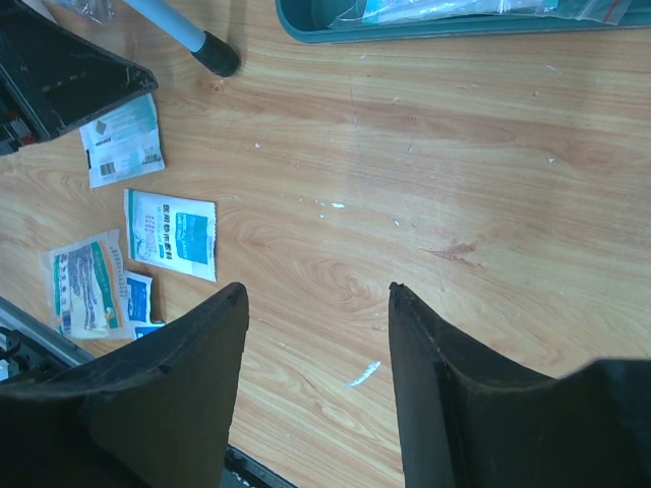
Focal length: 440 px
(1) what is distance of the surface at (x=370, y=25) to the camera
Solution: 20.6 cm
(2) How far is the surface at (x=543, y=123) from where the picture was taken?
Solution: 19.6 cm
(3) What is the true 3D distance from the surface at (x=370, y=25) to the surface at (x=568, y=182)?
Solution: 11.7 cm
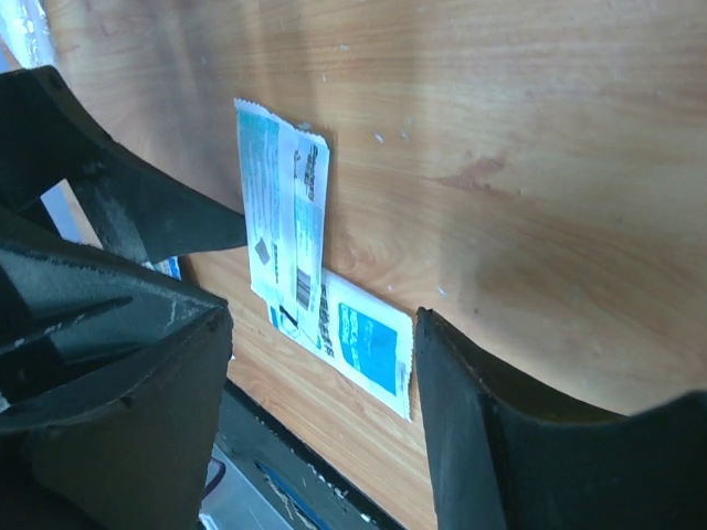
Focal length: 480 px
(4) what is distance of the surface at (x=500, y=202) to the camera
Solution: 12.8 cm
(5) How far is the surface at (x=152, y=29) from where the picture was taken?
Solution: 23.0 cm
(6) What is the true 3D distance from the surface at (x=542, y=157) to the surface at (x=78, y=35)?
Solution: 32.6 cm
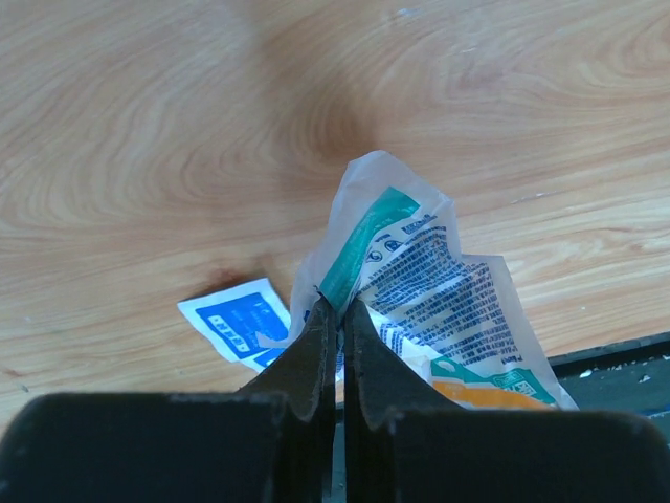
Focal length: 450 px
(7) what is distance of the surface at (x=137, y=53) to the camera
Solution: 13.8 cm
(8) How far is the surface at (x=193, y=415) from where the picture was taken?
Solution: 3.3 cm
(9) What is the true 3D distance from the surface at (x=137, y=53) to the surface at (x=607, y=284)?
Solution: 22.2 cm
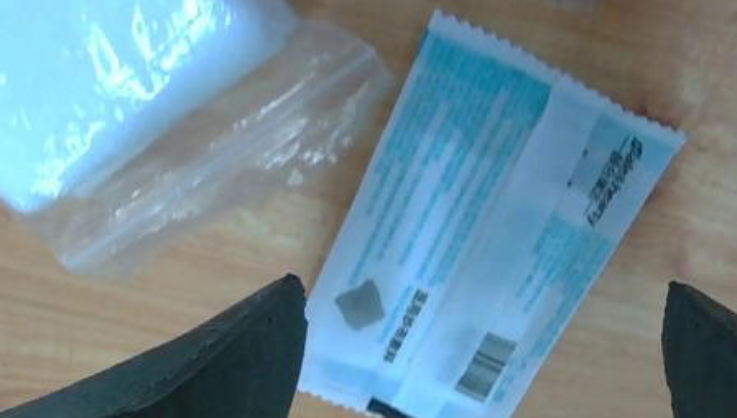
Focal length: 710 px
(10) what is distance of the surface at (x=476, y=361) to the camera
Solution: 17.5 cm
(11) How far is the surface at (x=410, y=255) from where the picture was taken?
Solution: 16.8 cm
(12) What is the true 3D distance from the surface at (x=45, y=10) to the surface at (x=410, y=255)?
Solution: 8.7 cm
